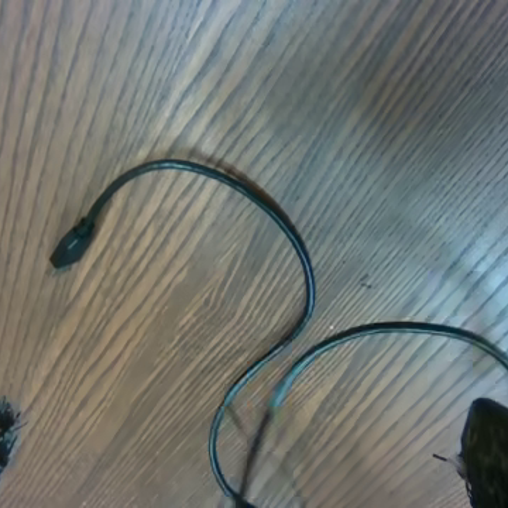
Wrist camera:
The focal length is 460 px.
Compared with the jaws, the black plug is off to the left.
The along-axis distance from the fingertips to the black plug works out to 7in.
